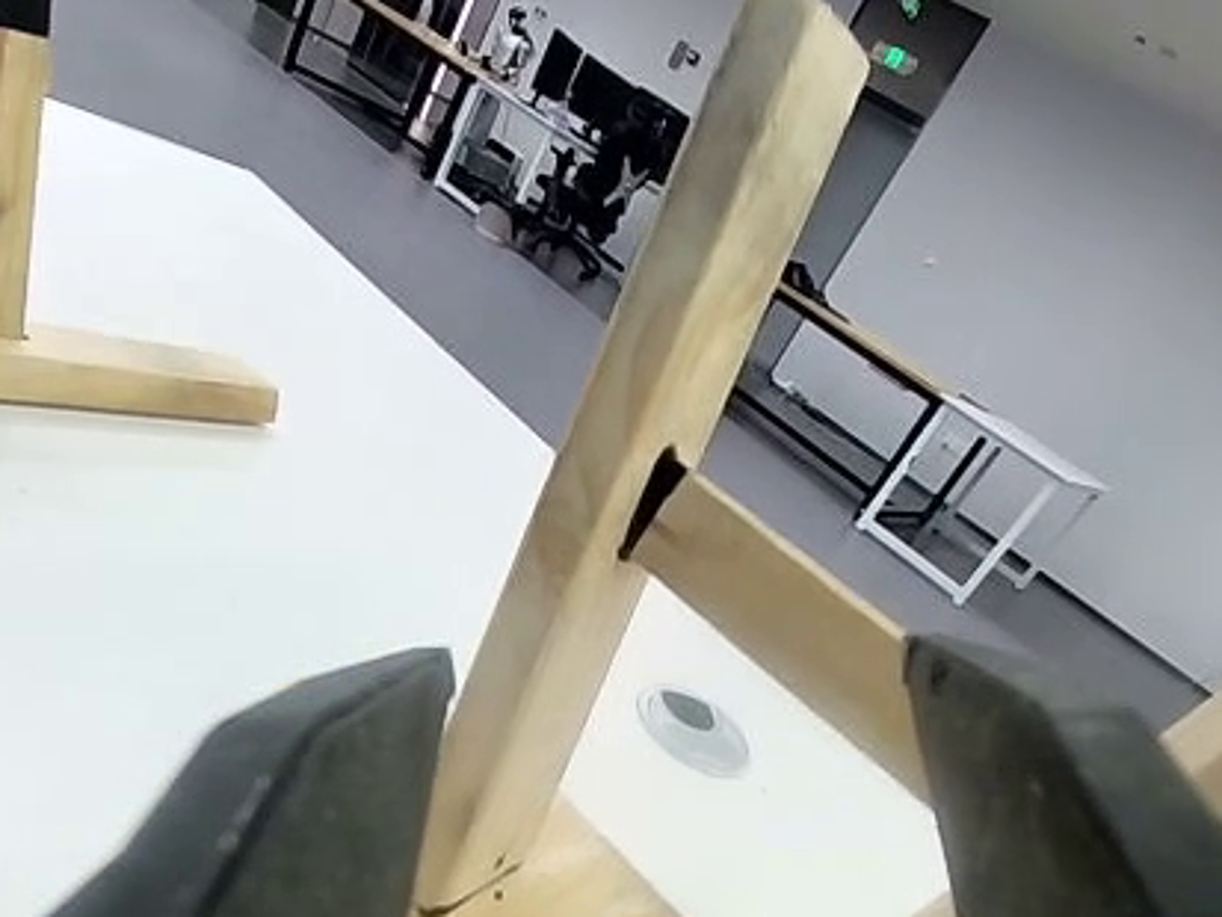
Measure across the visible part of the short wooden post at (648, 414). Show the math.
Real size ≈ 20.5 cm
Edge pixels: (445, 905), (819, 4)
Size in pixels = √((819 − 445)² + (905 − 4)²) = 976 px
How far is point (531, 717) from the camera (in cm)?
19.5
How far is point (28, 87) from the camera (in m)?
0.285
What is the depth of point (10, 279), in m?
0.309
